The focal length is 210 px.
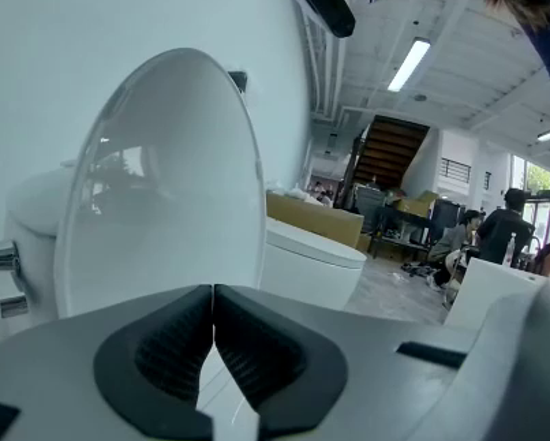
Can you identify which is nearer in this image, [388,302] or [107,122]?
[107,122]

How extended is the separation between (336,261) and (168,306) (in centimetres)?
98.4

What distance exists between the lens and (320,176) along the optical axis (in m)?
4.587

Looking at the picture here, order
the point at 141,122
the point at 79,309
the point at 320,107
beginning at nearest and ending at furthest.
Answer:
the point at 79,309 < the point at 141,122 < the point at 320,107

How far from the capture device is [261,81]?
3.833ft

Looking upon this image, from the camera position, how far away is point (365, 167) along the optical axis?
436.1 cm

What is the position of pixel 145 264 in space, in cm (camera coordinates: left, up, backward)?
(11.2, -4.4, -16.2)

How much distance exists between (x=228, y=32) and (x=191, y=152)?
0.868 meters

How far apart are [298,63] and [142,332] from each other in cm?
265.2

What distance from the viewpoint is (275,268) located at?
1.037 meters

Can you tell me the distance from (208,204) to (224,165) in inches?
2.80

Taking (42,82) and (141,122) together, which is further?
(42,82)

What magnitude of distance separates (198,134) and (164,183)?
0.299ft

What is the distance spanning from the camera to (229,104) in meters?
0.287

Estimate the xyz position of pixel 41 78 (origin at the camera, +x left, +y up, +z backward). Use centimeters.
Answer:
(39.8, 24.5, -15.8)

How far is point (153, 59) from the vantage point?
0.127 metres

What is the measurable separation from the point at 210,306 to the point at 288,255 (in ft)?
3.040

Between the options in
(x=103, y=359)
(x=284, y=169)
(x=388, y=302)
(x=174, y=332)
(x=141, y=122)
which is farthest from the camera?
(x=284, y=169)

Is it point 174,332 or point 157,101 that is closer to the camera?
point 174,332

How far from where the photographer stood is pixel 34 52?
0.122 metres

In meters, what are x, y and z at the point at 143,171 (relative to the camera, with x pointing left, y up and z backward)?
(0.113, 0.041, -0.153)

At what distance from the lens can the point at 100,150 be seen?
0.102 m

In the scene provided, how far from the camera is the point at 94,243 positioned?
11.0 cm
